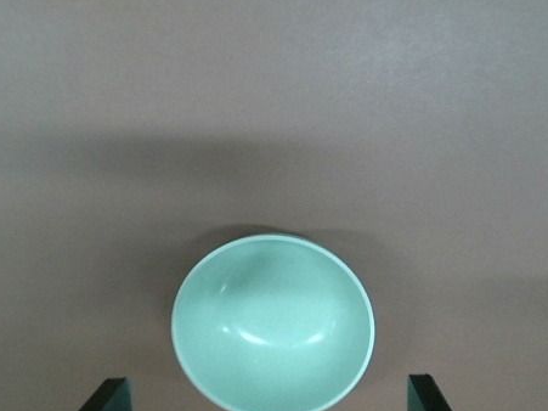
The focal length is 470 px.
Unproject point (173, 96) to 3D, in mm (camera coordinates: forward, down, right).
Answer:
(332, -75, -70)

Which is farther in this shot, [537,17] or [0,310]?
[0,310]

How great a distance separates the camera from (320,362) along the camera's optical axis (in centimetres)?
33.9

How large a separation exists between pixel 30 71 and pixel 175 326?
20.3cm

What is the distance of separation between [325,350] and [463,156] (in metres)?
0.171

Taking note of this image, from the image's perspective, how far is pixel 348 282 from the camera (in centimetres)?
32.0

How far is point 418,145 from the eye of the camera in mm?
326

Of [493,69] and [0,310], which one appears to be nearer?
[493,69]

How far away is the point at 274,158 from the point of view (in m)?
0.338

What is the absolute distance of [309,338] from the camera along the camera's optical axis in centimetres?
34.9

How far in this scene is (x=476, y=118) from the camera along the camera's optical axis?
31.7cm

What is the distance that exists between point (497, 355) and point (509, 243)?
0.088 metres

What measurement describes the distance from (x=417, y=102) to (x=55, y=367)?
1.136ft

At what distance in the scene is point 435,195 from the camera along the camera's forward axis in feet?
1.091

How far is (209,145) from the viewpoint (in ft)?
1.116

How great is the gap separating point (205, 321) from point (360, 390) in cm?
13.6

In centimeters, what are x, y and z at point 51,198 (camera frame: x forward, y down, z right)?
(35.1, -0.5, -16.1)

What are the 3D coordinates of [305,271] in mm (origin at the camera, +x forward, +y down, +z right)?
(339, 48, 23)

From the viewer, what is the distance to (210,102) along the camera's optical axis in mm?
332

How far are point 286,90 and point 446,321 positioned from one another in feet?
0.686
